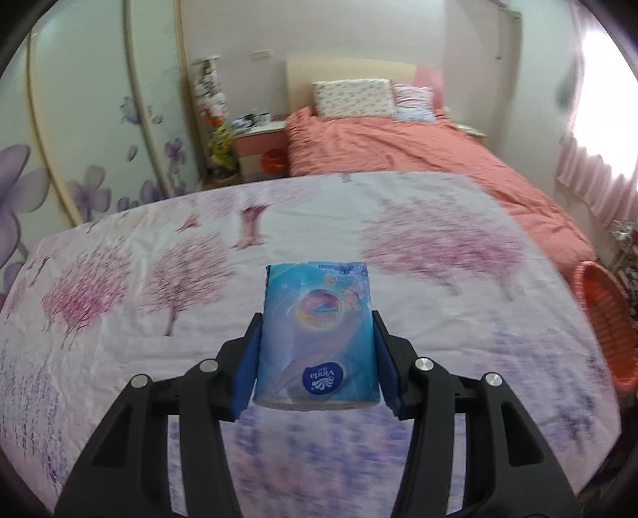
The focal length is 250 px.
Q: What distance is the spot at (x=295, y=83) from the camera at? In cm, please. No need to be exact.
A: Looks like 155 cm.
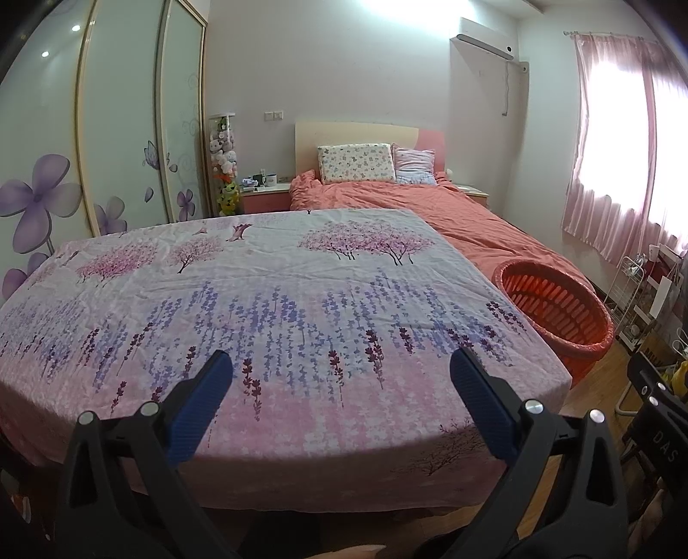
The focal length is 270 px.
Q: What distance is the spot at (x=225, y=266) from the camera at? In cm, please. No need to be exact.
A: Looks like 38 cm.
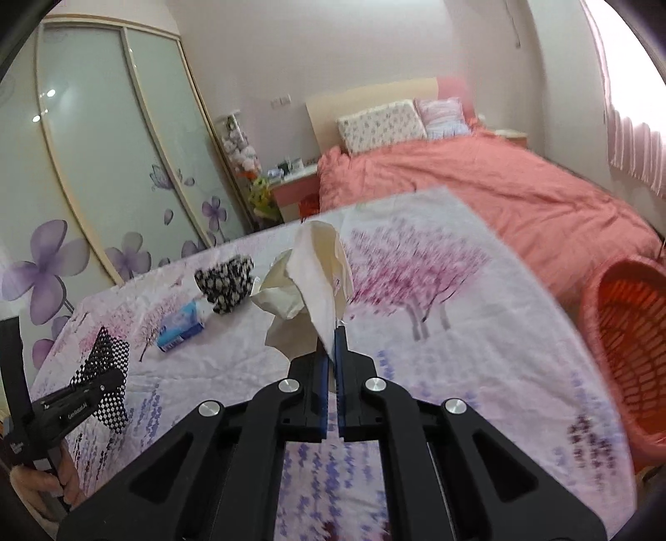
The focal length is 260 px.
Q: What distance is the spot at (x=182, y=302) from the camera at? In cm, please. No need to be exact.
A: Looks like 35 cm.
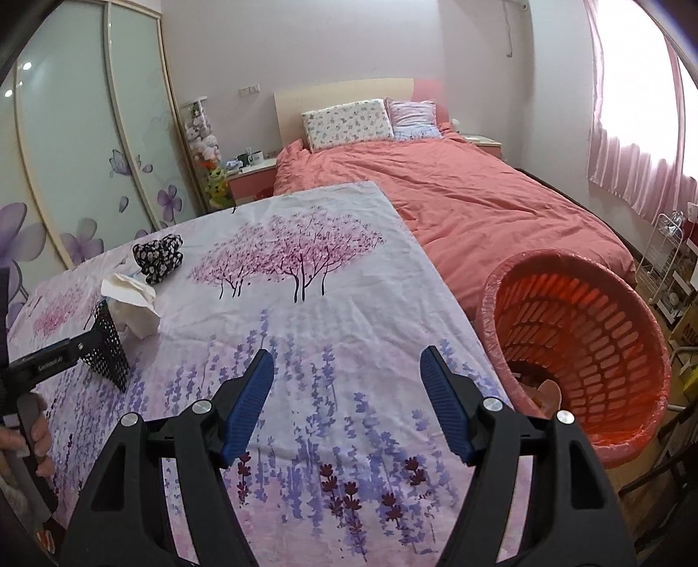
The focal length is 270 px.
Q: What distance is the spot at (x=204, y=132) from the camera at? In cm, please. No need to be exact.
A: Looks like 157 cm.
